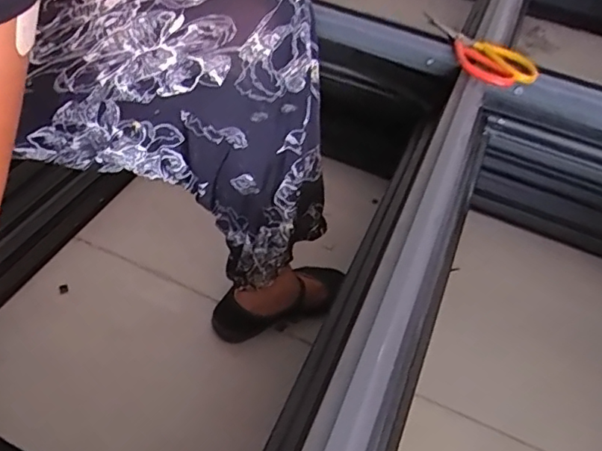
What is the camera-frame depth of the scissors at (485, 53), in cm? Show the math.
Edges: (428, 21), (538, 69)
Actual size across the line of sight: about 16.2 cm
Size in pixels = sqrt((538 - 428)^2 + (69 - 21)^2) = 120 px
Focal length: about 540 px
Distance from the camera = focal length * actual size / size in pixels = 540 * 16.2 / 120 = 72.9 cm
